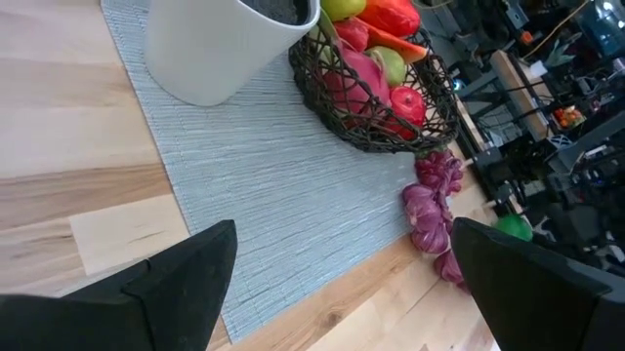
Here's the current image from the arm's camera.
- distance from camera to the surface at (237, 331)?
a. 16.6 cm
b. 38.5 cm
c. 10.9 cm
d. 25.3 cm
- d.
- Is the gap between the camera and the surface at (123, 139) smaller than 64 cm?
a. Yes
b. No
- a.
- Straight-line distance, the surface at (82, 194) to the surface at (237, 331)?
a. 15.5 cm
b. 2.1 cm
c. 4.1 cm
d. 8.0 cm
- a.
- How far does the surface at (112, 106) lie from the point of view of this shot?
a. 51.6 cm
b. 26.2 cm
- b.
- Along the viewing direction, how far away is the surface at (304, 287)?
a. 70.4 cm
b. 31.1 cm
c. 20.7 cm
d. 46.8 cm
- b.
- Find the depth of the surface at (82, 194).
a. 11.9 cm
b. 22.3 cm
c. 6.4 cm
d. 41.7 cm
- b.
